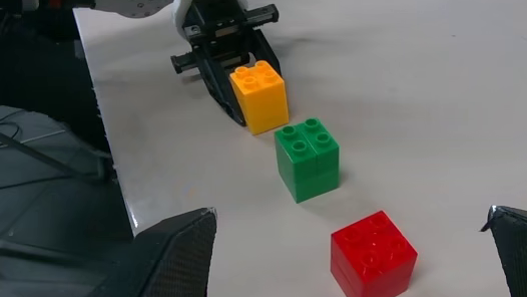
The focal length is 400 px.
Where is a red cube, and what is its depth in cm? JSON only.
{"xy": [373, 257], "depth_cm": 18.4}
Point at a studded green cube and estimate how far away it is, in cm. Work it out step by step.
Pixel: (308, 150)
Edges: (296, 126), (322, 193)
Size in pixels = √((322 - 296)² + (193 - 126)²) = 72 px
Real size ≈ 4.5 cm
Distance from the camera = focal length × real size / size in pixels = 400 × 4.5 / 72 = 25.0 cm
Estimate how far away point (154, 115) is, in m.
0.313
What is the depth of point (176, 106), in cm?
32.0
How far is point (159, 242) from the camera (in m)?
0.072
